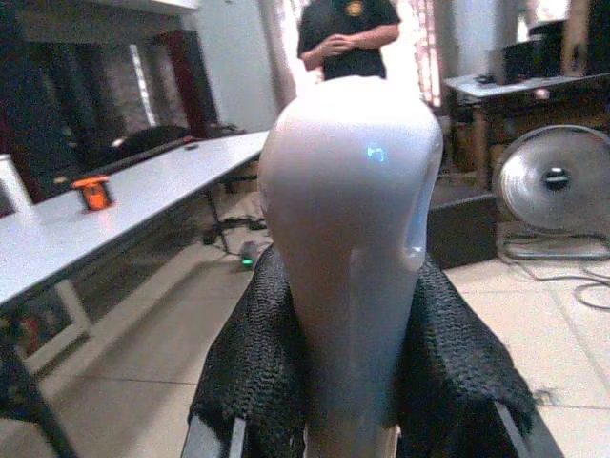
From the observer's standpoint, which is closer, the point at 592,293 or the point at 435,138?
the point at 435,138

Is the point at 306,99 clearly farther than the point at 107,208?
No

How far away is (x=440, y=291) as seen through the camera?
0.069 m

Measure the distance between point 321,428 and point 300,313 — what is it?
27mm

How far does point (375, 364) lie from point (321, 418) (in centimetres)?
1.8

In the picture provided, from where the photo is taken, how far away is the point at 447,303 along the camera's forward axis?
0.067m

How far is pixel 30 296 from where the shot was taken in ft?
1.956

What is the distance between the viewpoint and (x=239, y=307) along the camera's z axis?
7.0 cm

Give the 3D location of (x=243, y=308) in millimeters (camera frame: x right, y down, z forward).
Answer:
(-11, 14, 68)

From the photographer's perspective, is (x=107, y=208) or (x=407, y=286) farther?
(x=107, y=208)

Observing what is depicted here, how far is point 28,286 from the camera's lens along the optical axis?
23.07 inches

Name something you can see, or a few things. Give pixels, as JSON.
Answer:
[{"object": "person", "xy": [347, 37]}]

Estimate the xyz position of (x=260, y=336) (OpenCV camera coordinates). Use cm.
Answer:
(-0.8, 1.7, 6.2)

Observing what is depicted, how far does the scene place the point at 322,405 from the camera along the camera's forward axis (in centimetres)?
7.0

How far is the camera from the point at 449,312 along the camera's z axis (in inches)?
2.60

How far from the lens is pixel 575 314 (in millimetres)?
1152

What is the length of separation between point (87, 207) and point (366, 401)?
1064 millimetres
